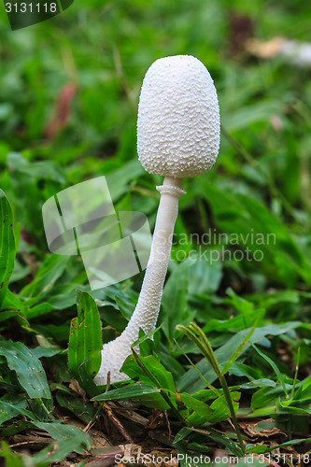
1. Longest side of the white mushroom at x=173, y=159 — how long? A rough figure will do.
approx. 104 millimetres
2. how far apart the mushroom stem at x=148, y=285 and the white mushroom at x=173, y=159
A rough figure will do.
approx. 46 millimetres
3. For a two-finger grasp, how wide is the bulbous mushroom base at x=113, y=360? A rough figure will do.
approx. 13 millimetres
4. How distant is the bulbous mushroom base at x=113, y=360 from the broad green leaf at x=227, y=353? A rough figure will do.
approx. 44 millimetres
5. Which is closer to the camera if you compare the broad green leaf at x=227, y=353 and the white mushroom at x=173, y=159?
the white mushroom
